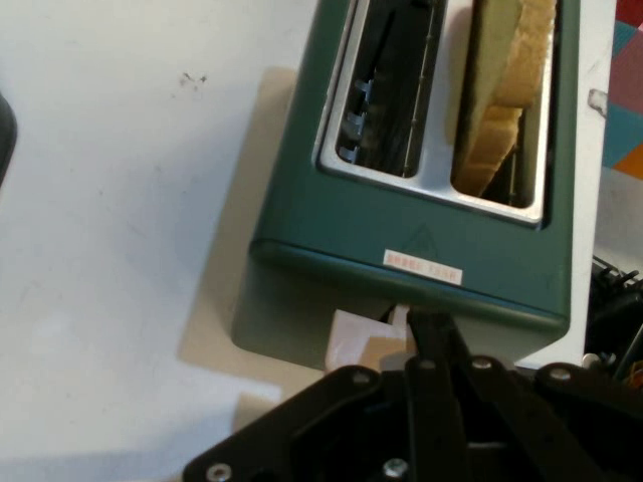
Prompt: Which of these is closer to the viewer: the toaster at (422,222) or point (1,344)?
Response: The toaster at (422,222).

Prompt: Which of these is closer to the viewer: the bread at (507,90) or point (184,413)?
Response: The bread at (507,90).

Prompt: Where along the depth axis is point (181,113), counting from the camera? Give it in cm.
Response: 42.0 centimeters.

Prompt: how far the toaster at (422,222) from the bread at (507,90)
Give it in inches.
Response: 2.3 inches.

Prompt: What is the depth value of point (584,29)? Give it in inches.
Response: 20.3 inches.

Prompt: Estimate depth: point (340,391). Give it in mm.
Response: 129 millimeters.

